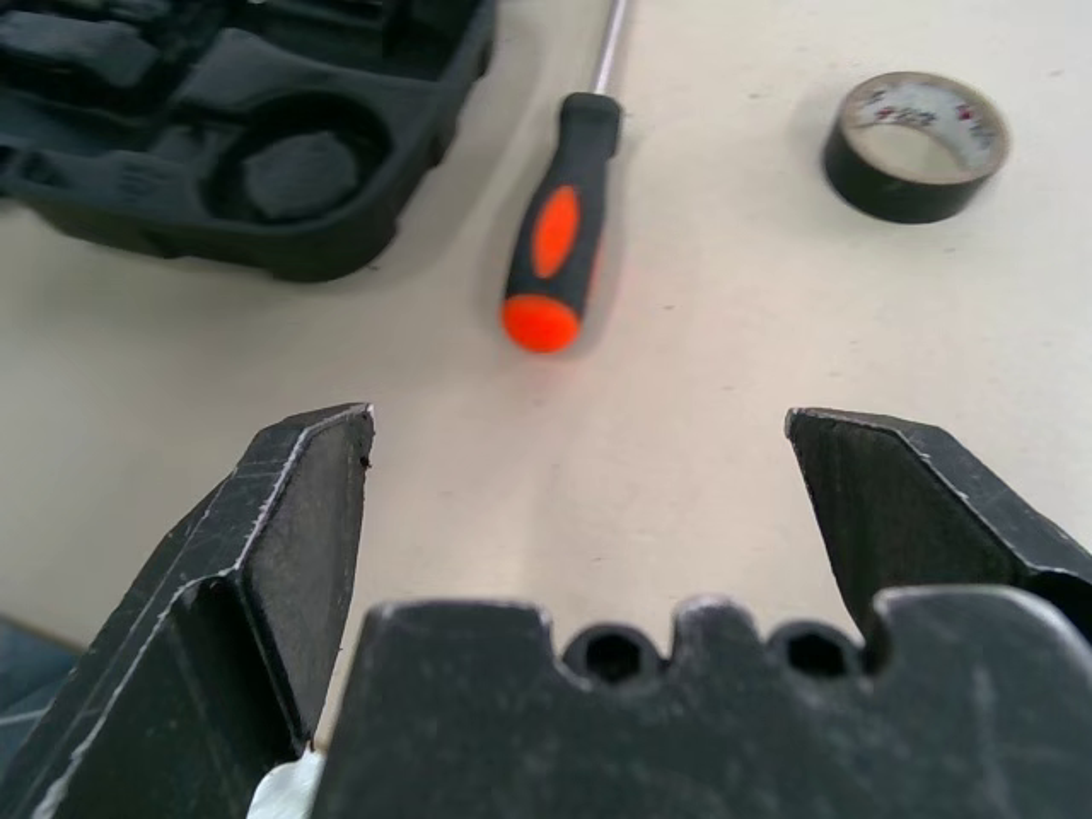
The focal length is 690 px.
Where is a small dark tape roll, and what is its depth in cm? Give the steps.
Position in the image: (927, 103)
Edges: (836, 118), (989, 177)
Size in the image = sqrt((989 - 836)**2 + (177 - 118)**2) = 164 px
Real size ~ 5.0 cm
Distance = focal length * real size / size in the image = 690 * 5.0 / 164 = 21.0 cm
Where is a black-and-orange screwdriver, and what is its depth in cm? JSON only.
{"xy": [558, 239], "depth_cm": 19.6}
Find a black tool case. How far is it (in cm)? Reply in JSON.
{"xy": [260, 135], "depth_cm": 21.0}
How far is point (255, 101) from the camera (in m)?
0.210
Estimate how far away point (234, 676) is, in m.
0.061
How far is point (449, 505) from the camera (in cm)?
17.6
